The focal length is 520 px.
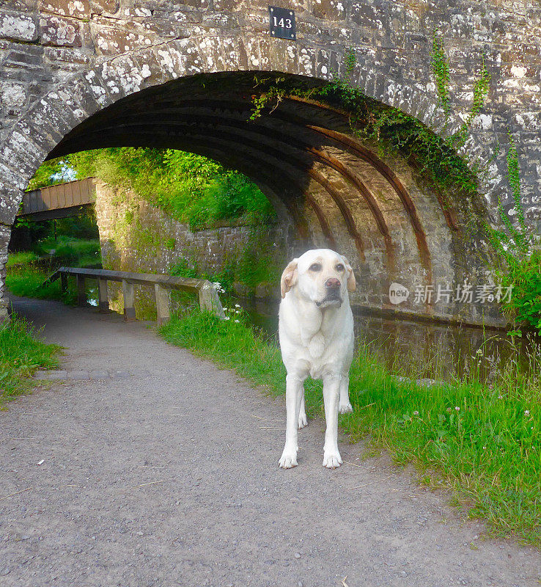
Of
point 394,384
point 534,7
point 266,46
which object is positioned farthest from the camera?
point 534,7

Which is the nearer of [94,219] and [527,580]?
[527,580]

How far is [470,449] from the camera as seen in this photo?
2748mm

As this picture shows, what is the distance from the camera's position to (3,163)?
4.99 metres

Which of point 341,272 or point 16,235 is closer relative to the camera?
point 341,272

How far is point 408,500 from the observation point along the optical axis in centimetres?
260

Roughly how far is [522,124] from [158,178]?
1208 cm

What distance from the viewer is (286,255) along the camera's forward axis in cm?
1348

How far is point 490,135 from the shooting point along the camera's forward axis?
7680 millimetres

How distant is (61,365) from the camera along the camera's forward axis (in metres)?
5.47

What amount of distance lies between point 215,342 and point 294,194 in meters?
6.40

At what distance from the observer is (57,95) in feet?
16.9

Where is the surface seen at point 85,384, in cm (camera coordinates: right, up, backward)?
(-172, -85, -481)

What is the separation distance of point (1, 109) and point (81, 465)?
12.1 ft

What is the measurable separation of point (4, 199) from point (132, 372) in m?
2.11

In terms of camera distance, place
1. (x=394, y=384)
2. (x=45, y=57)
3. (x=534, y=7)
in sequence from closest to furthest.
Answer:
(x=394, y=384), (x=45, y=57), (x=534, y=7)

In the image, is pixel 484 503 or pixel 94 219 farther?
pixel 94 219

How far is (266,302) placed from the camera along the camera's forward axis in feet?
42.6

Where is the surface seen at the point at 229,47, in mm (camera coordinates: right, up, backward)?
(-479, 2844, -5969)

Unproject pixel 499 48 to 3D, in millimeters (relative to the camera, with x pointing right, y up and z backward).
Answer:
(3438, 3680, -7746)

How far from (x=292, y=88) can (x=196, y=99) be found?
1.43m

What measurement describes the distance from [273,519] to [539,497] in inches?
47.9

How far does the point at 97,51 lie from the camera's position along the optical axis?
211 inches
